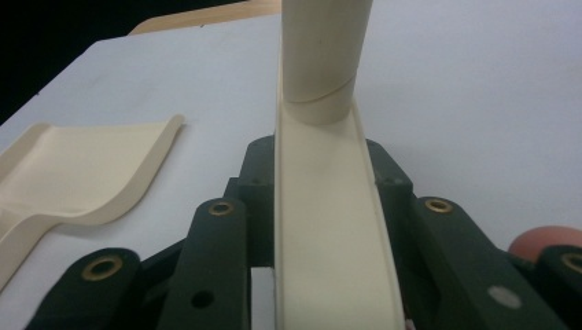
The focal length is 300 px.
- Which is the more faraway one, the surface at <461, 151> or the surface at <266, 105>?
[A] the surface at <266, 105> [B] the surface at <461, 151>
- [A]
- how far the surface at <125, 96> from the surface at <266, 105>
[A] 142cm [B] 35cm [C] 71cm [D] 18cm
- [D]
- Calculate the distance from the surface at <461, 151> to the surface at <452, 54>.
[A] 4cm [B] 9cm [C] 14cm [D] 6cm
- [B]
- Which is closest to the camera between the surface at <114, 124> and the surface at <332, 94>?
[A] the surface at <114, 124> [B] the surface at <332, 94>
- [B]
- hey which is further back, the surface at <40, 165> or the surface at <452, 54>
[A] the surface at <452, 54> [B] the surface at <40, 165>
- [B]
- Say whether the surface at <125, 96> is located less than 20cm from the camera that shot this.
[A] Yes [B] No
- [B]
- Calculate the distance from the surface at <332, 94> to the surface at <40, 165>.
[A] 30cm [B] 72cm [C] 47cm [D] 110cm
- [A]
